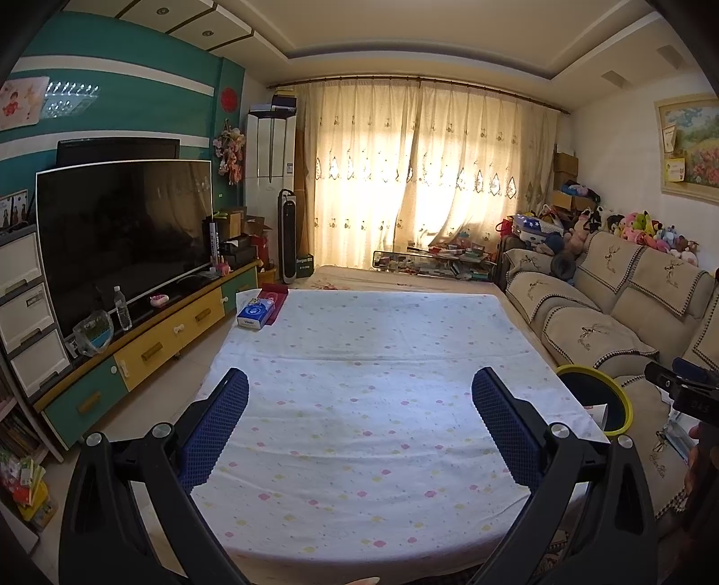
At which pixel can you see a red box, and how far away, in inches?
(274, 295), 24.4 inches
need distance pixel (253, 506) to the blue tissue box at (256, 313)
Report lengths in inches. Just the number.
15.2
In three-dimensional space, how far apart are pixel (310, 531) and the white dotted tablecloth at (369, 374)? Report lengths in inches. Just the number.
10.2
